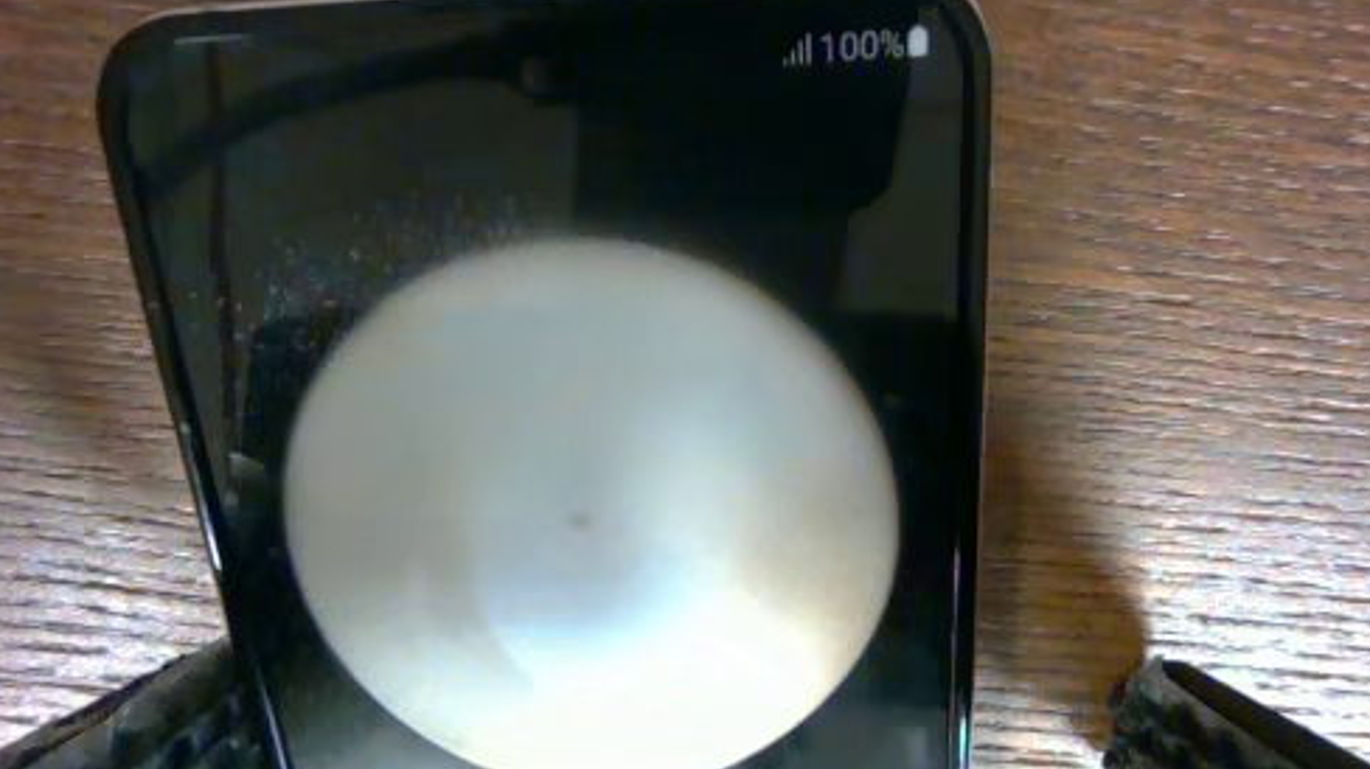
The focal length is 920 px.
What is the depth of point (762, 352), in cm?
7.1
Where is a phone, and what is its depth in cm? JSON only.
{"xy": [717, 113], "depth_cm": 7.0}
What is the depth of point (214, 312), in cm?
7.4
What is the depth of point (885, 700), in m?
0.09
